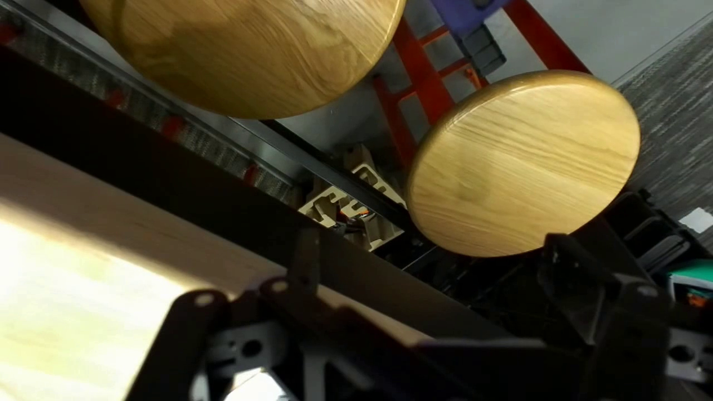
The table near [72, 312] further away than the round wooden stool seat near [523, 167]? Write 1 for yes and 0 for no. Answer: 0
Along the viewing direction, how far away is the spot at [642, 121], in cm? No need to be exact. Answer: roughly 119 cm
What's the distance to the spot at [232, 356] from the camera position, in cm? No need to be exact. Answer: roughly 11 cm
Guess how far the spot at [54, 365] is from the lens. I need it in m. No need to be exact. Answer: roughly 0.24 m
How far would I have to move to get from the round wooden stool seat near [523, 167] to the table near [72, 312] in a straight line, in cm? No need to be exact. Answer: roughly 53 cm
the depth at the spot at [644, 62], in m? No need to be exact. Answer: roughly 1.09 m
